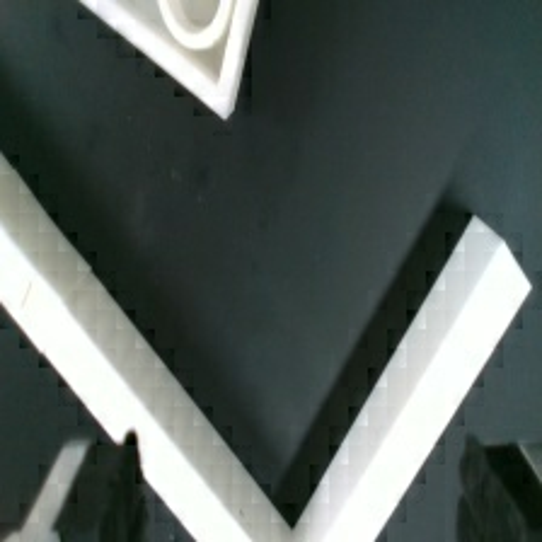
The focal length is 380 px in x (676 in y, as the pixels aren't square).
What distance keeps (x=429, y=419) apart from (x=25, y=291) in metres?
0.205

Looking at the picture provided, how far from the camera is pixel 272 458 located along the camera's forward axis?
0.764 feet

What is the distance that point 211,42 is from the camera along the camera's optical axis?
173 millimetres

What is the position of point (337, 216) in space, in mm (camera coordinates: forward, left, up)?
(208, -34, 15)

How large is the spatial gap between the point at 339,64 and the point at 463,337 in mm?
98

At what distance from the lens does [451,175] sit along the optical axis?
0.667 feet

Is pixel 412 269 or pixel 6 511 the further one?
pixel 6 511

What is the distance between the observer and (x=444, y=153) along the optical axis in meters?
0.202

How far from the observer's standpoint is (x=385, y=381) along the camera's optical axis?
0.215 m

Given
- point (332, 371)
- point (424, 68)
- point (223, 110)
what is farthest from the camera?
point (332, 371)

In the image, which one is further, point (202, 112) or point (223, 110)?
point (202, 112)

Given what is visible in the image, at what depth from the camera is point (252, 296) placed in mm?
217

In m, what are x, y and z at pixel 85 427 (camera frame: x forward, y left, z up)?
(0.234, 0.115, -0.055)

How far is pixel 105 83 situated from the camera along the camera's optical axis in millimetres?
199

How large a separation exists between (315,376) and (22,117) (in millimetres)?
178

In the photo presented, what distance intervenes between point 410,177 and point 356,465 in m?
0.092

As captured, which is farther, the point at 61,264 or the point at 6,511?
the point at 6,511

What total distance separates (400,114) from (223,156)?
9.3cm

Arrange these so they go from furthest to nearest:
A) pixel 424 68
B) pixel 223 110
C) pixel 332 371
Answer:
pixel 332 371 → pixel 424 68 → pixel 223 110

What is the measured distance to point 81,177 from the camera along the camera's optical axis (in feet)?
0.681

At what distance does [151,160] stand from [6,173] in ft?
0.251

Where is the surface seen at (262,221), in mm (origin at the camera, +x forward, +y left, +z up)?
(209, 7, 14)

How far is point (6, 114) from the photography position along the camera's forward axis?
0.203 meters
